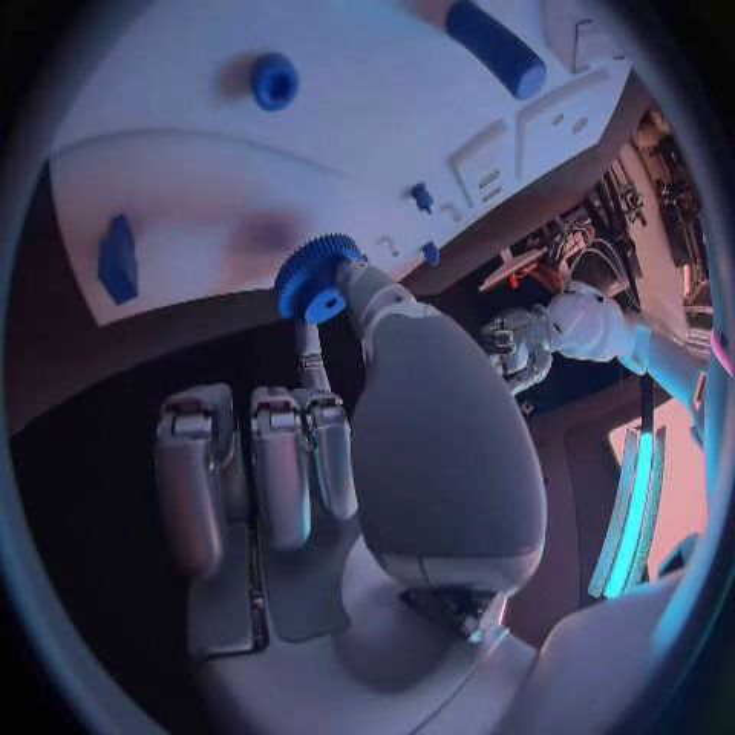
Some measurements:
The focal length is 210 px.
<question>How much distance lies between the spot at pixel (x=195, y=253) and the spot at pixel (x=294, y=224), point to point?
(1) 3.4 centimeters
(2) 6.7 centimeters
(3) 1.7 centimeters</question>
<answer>(2)</answer>
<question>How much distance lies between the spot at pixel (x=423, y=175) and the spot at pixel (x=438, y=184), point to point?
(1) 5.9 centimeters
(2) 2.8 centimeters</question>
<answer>(2)</answer>
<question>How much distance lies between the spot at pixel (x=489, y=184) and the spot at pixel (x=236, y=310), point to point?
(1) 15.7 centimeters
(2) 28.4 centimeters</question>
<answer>(2)</answer>
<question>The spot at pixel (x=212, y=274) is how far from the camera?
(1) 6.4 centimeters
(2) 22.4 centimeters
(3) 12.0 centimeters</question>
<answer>(3)</answer>
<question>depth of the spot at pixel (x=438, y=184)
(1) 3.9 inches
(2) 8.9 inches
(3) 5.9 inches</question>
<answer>(3)</answer>
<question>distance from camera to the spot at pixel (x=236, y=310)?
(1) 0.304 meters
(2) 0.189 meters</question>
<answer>(2)</answer>
